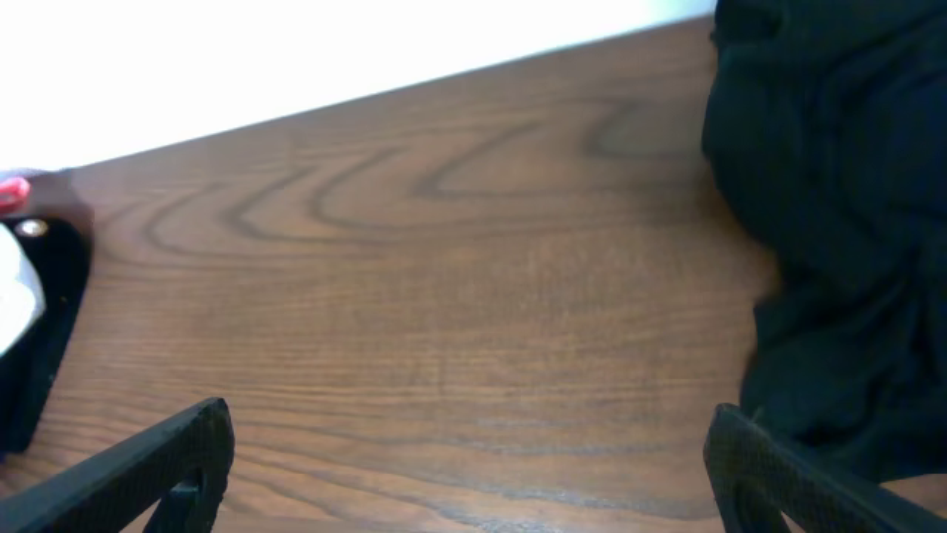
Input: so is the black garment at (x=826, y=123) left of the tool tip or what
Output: No
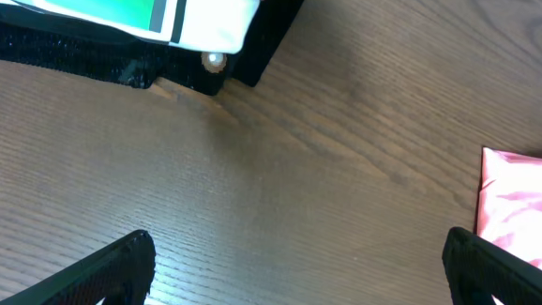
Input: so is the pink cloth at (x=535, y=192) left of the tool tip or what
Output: No
